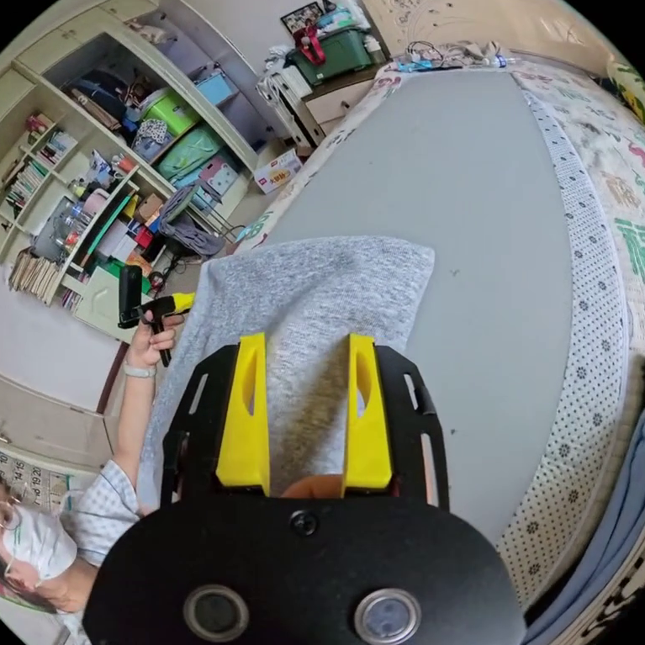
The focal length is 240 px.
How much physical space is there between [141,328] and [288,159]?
6.102 feet

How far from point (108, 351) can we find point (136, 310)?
256.6 centimetres

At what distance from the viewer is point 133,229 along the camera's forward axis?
5.584 feet

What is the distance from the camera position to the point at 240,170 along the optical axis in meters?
2.12

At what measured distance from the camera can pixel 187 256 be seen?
204.6 centimetres

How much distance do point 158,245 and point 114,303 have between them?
0.79 m

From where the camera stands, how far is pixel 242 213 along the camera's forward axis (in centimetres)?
196.0

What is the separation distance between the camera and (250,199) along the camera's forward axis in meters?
2.03

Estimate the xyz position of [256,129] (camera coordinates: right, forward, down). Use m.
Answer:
(-0.720, 2.186, -2.272)

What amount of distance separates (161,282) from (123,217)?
2.666 ft

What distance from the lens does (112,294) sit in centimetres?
144.8

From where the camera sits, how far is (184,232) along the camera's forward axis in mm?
1583

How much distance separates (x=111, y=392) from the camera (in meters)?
1.95

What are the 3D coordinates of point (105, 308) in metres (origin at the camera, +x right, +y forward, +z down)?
(-1.743, 1.418, -0.153)

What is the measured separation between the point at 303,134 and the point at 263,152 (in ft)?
2.41

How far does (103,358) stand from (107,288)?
3.502 feet

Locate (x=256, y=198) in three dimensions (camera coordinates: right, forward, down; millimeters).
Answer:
(-596, 1977, -1157)

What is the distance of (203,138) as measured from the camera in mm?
1647
